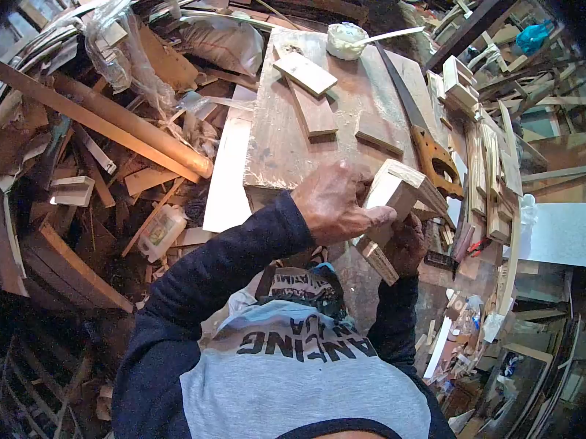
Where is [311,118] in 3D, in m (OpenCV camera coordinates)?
(0.032, -0.169, 0.350)

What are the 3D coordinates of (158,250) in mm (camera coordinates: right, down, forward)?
(-756, 168, 1096)

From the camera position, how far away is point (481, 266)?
48.8 cm

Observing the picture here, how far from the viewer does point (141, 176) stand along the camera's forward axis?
101.6cm

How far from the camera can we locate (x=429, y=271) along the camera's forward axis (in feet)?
1.525

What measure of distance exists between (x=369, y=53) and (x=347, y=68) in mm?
110

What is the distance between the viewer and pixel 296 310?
0.351 meters

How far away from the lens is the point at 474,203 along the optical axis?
46.3 centimetres

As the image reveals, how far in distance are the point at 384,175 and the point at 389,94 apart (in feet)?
0.948

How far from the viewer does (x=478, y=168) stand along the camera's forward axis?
0.466m

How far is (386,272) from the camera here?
242 mm

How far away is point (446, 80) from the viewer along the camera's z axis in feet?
1.482

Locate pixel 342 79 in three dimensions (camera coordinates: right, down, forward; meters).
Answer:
(0.104, -0.287, 0.390)

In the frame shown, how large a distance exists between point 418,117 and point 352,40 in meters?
0.230

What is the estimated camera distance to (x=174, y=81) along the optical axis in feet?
2.683
